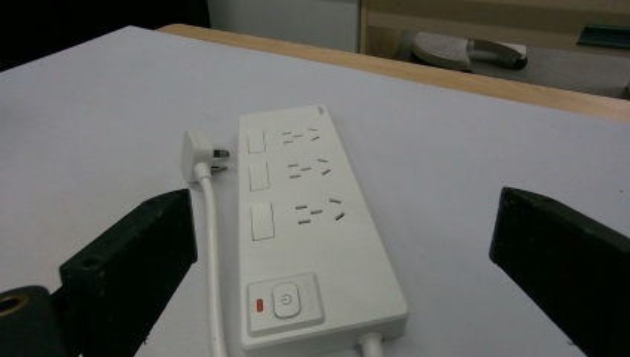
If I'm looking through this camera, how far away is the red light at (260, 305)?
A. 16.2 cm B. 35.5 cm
A
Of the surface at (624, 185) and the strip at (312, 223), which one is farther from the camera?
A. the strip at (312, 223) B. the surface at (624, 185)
B
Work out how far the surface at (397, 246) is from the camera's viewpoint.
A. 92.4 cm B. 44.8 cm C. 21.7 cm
C
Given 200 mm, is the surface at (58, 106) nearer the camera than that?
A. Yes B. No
B
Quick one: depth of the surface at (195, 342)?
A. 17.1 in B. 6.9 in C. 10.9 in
B
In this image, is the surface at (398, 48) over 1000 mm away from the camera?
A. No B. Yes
B
